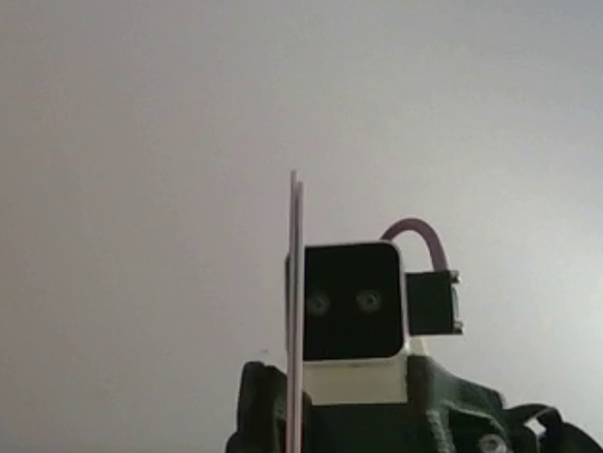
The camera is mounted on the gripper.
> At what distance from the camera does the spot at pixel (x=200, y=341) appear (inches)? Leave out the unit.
30.5
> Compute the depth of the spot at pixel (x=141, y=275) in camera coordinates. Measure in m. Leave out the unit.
0.780
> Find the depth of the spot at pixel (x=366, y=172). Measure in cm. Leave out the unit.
81.0
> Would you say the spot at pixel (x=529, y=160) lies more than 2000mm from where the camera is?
No.
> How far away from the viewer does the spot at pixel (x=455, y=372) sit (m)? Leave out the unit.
0.786
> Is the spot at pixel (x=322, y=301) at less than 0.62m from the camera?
Yes.
